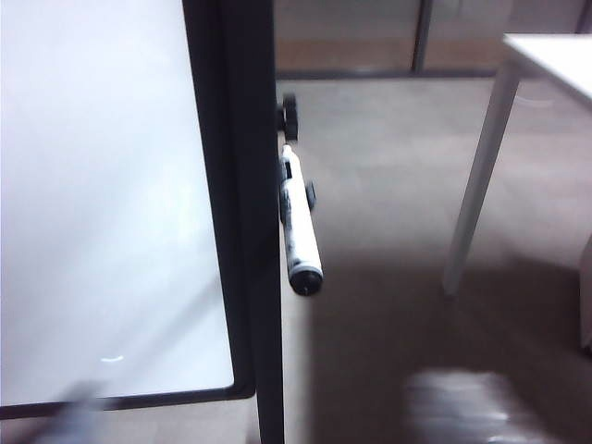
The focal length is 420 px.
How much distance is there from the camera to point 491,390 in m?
1.02

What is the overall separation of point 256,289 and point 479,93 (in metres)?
2.76

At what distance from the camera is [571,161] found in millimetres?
1950

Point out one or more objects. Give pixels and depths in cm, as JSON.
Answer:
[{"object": "whiteboard", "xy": [103, 186], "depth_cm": 22.8}, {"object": "black post", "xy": [247, 203], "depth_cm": 21.4}]

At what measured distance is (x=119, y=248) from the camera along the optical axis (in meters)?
0.25

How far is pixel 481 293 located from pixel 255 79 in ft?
4.17

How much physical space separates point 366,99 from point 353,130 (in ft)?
1.54

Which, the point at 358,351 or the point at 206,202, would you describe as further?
the point at 358,351

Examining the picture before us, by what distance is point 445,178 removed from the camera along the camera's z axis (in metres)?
1.81

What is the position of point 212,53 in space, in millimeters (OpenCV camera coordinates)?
(-38, -72, 181)

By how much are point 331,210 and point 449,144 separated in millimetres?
833

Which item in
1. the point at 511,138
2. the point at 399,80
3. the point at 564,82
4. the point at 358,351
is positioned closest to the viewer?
the point at 564,82

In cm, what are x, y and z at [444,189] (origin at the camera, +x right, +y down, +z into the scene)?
(59.5, -13.1, 175.2)

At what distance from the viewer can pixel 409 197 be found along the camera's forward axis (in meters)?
1.70

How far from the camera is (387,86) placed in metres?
2.73

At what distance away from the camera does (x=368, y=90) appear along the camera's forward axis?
2676 millimetres

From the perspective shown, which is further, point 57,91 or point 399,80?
point 399,80

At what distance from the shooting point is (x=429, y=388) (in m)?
1.03
